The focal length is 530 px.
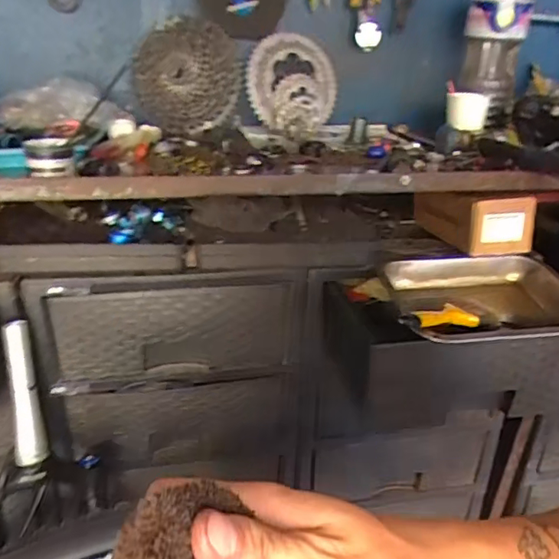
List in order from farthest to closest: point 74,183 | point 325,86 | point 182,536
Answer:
point 325,86
point 74,183
point 182,536

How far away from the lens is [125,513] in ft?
1.814

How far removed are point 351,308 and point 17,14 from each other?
0.684m

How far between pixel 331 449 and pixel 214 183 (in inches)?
19.60

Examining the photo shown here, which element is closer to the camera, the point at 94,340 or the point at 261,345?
the point at 94,340

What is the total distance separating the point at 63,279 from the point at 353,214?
434mm

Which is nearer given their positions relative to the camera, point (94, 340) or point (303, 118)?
point (94, 340)

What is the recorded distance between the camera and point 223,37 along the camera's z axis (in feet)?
2.678

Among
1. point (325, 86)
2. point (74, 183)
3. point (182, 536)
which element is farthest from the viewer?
point (325, 86)

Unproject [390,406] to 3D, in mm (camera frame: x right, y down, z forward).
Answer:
(135, 153, 637)

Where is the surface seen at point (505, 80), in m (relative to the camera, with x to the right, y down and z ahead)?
(0.422, -0.372, 0.985)

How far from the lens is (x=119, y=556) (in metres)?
0.209

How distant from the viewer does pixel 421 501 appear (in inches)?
38.21

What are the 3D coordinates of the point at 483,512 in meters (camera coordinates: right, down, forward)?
(0.387, 0.443, 1.001)

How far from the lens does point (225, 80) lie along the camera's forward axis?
86.1cm

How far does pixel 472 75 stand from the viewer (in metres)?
1.019

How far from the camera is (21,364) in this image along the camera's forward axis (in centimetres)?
64.0

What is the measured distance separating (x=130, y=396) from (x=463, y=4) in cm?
109.6

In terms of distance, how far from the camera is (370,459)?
90.6 cm

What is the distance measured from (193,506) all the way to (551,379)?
1.954 ft

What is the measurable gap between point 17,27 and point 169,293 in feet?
1.682

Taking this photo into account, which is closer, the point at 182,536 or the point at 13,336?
the point at 182,536

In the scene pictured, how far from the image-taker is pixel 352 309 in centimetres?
78.3
